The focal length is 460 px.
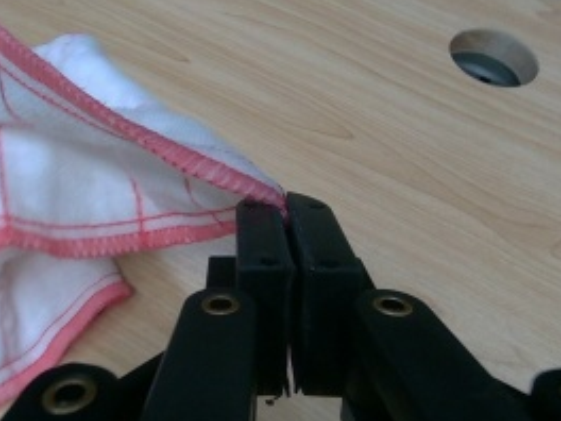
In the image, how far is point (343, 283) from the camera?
0.255ft

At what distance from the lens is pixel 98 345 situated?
0.537 feet

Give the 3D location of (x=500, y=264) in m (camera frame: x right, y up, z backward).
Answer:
(0.092, -0.023, -0.204)

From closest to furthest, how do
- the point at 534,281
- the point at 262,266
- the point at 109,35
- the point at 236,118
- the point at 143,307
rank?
the point at 262,266, the point at 143,307, the point at 534,281, the point at 236,118, the point at 109,35

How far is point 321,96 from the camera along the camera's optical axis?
0.806ft

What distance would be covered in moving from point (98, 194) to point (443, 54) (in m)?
0.213

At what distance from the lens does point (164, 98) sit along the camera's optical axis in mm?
233

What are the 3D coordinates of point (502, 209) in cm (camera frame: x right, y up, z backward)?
(9.9, 0.0, -21.9)

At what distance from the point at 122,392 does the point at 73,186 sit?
0.382ft

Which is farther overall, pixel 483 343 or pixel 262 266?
pixel 483 343

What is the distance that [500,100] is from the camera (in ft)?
0.848

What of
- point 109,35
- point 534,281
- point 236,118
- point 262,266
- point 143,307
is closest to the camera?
point 262,266

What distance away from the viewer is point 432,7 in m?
0.299

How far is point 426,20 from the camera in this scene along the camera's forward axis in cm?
29.1

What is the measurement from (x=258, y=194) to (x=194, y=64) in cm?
16.6

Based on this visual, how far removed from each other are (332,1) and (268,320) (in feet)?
0.864

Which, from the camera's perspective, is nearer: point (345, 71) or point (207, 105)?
point (207, 105)

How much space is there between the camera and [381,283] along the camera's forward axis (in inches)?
7.54

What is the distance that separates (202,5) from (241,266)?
24.5cm

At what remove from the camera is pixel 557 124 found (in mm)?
253

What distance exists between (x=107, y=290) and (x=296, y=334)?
108 millimetres

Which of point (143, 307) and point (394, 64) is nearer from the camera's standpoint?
point (143, 307)

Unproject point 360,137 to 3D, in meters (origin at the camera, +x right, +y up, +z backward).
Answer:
(0.039, 0.036, -0.233)
